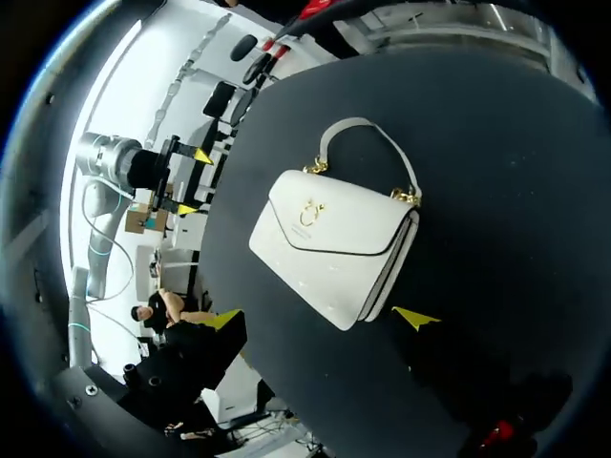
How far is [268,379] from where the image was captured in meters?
0.315

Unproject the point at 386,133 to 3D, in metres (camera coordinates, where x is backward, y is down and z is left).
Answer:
(-0.233, -0.138, -0.092)

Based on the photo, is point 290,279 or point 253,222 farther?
point 253,222

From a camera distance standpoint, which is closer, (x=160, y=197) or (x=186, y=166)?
(x=160, y=197)

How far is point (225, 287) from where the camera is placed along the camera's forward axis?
46.5 centimetres

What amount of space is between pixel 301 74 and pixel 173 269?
122.78 inches

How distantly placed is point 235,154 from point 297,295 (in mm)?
493

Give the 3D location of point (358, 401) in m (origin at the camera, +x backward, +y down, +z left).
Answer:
(-0.198, 0.219, -0.056)

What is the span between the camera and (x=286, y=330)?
300mm

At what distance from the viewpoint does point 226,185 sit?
1.826ft

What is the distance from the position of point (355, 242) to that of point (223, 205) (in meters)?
0.486

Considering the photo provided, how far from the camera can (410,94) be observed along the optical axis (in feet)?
0.689

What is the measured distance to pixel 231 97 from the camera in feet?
4.103

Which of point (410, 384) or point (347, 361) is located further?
point (347, 361)

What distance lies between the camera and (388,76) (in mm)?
234

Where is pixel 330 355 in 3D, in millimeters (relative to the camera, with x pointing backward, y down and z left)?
(-240, 162, -19)

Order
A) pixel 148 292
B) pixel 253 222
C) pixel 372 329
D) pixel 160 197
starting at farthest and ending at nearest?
pixel 148 292 > pixel 253 222 > pixel 160 197 > pixel 372 329

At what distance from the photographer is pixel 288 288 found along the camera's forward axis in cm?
31.1

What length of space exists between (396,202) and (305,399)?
1.052ft

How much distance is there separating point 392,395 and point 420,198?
232 mm

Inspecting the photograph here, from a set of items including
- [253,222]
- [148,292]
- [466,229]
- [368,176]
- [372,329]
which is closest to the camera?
[466,229]

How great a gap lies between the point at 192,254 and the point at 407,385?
324.8 centimetres

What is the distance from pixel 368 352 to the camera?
8.20 inches
